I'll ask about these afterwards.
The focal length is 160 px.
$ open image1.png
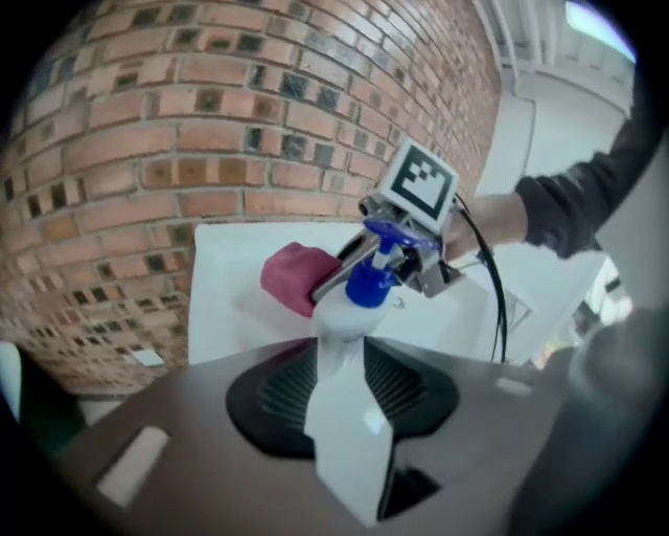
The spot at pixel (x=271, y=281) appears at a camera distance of seventeen centimetres.
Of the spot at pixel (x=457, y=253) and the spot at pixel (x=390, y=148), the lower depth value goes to the spot at pixel (x=457, y=253).
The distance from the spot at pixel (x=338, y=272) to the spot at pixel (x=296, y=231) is twenty-five centimetres.
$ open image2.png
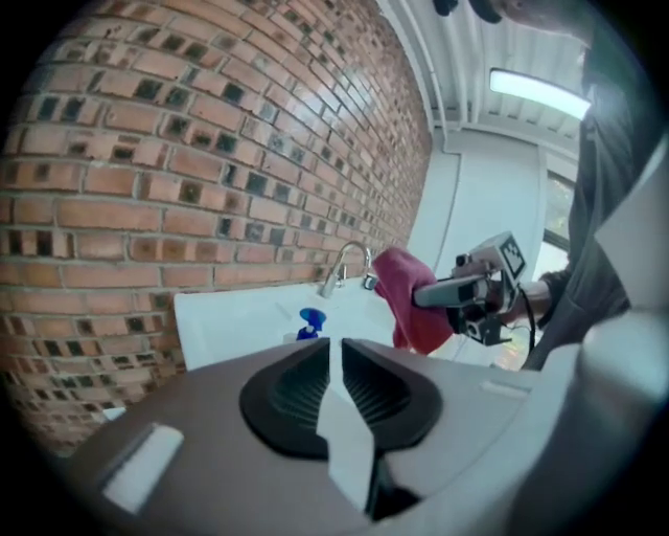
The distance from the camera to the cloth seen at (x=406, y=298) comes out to seventeen centimetres.
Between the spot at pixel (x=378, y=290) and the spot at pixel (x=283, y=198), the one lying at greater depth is the spot at pixel (x=283, y=198).
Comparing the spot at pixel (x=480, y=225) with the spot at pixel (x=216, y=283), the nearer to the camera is the spot at pixel (x=216, y=283).
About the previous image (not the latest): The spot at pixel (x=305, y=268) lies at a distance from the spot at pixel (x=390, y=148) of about forty-seven centimetres.
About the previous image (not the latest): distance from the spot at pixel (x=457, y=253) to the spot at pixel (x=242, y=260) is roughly thirty-five centimetres
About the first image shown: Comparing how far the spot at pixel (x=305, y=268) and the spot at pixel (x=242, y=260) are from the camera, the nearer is the spot at pixel (x=305, y=268).
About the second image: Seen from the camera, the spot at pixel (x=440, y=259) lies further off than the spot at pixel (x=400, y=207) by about thirty-three centimetres.
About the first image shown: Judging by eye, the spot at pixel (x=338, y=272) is sixteen centimetres from the camera.
